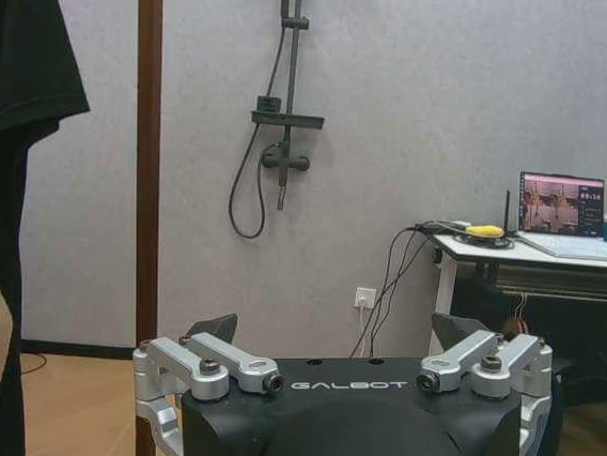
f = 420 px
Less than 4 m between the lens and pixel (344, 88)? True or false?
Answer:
True.
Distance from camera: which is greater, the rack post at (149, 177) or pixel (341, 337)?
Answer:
I'd go with pixel (341, 337).
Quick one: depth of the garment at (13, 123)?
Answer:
Roughly 0.42 m from the viewpoint.
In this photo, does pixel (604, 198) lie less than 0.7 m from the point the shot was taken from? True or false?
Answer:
False.
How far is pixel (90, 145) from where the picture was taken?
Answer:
Depth: 1.76 m.
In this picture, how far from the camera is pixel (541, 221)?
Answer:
Around 1.56 m.
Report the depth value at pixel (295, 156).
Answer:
I'd estimate 1.75 m.
